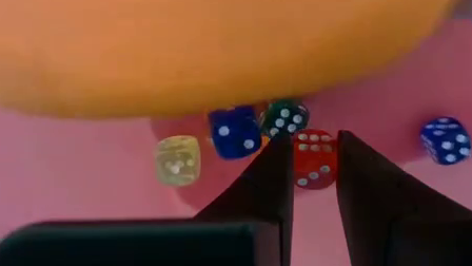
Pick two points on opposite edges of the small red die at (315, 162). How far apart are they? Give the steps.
Physical span ≈ 1.7 cm
Opposite edges: (315, 130), (315, 188)
Span in pixels = 188 - 130 = 58 px
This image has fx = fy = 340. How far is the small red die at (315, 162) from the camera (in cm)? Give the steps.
Distance = focal length · physical span / span in pixels = 340 · 1.7 / 58 = 10.0 cm
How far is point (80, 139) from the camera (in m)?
0.114
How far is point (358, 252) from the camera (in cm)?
8.1
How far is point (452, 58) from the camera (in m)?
0.133
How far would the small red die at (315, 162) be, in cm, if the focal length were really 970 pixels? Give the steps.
Distance = focal length · physical span / span in pixels = 970 · 1.7 / 58 = 28.4 cm
